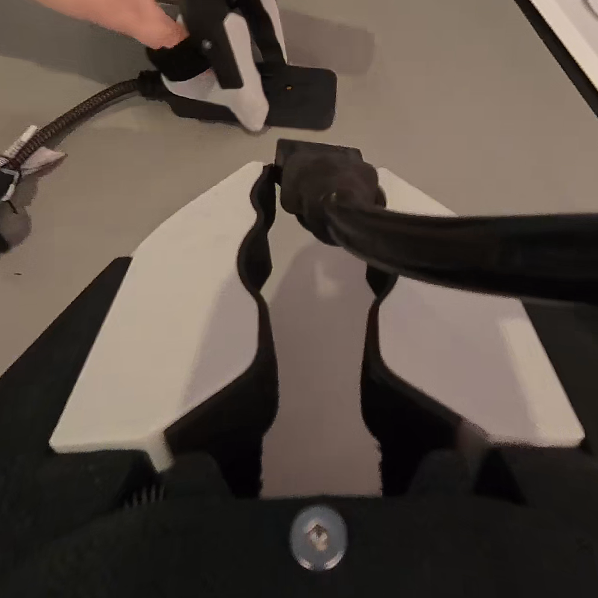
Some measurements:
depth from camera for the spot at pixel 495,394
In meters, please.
0.072
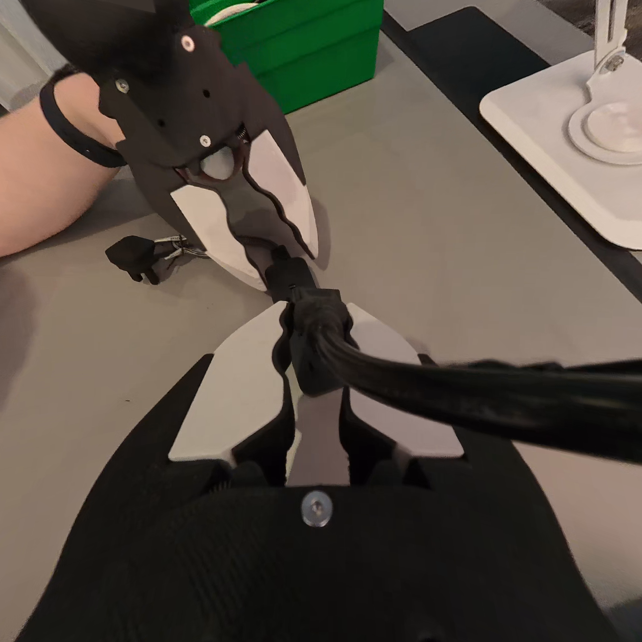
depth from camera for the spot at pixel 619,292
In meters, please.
0.211
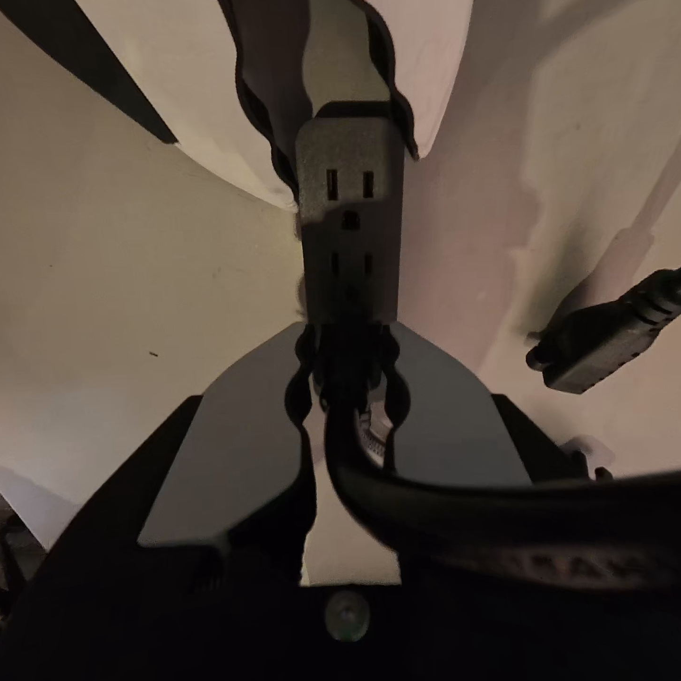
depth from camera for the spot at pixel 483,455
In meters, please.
0.077
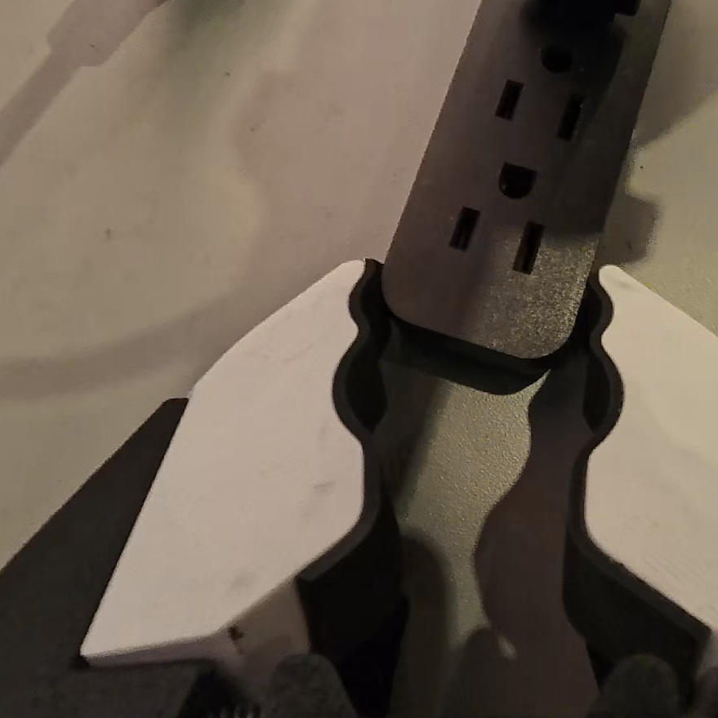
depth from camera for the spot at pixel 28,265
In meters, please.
0.166
